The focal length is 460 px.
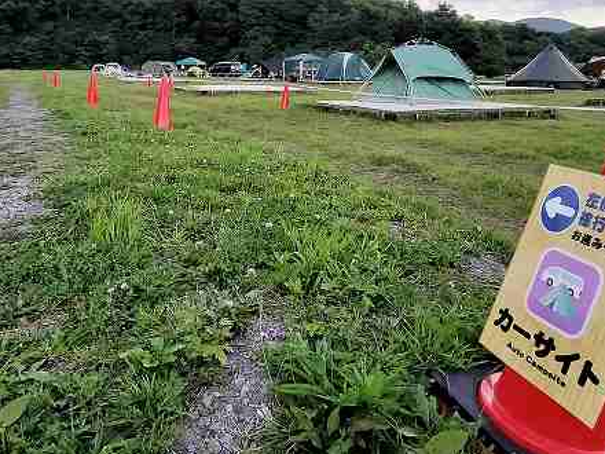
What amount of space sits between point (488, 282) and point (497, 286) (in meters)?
0.05

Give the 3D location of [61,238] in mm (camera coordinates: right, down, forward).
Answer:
(-1457, 64, 2659)

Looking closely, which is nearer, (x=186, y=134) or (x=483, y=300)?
(x=483, y=300)

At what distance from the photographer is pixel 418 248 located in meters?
2.95

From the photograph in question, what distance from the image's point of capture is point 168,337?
185 centimetres

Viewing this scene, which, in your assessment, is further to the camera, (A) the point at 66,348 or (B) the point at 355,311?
(B) the point at 355,311

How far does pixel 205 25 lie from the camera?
6636cm

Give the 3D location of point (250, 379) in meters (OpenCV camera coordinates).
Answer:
(-0.20, 0.55, 1.74)

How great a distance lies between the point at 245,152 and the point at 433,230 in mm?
2855

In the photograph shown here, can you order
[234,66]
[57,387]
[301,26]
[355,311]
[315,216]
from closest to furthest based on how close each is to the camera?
[57,387]
[355,311]
[315,216]
[234,66]
[301,26]

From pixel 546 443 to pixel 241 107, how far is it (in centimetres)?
1210

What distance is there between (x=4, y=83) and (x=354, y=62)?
2475 cm

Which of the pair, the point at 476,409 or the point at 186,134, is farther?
the point at 186,134

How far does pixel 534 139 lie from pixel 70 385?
28.3 ft

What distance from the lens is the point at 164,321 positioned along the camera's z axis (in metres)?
1.97

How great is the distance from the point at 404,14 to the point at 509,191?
211 ft

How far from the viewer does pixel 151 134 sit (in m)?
6.48

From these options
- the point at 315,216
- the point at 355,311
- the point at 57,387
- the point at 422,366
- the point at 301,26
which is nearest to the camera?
the point at 57,387

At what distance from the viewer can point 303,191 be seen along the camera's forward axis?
399 cm

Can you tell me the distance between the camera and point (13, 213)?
308cm

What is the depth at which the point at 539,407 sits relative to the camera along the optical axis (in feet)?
5.13

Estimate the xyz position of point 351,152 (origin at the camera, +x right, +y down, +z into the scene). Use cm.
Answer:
(67, -109, 658)

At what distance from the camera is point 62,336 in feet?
5.89
